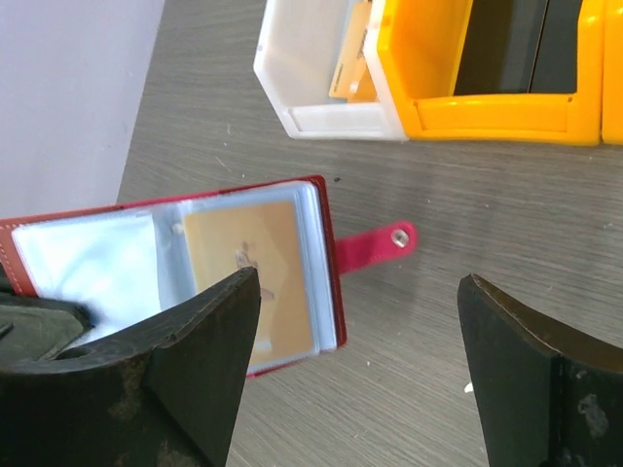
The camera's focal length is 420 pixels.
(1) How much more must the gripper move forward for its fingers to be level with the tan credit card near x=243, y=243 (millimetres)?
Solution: 47 millimetres along the approach axis.
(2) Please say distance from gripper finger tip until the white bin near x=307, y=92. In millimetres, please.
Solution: About 253 millimetres.
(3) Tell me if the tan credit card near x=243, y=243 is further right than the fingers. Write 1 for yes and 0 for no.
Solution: 0
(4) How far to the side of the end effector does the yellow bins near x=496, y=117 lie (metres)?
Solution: Probably 0.078 metres to the right.
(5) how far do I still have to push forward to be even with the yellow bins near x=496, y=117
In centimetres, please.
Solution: Approximately 12.4 centimetres.
